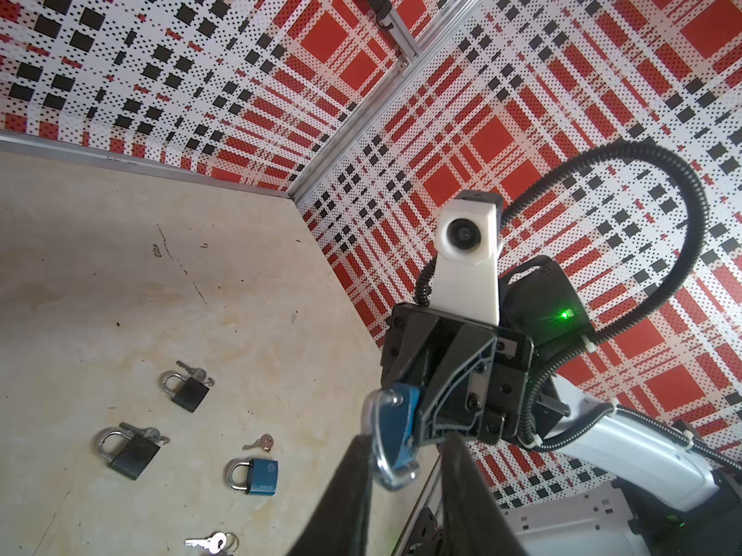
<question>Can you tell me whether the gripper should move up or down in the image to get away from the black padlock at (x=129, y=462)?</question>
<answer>up</answer>
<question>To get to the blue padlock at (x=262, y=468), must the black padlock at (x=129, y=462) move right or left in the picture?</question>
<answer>right</answer>
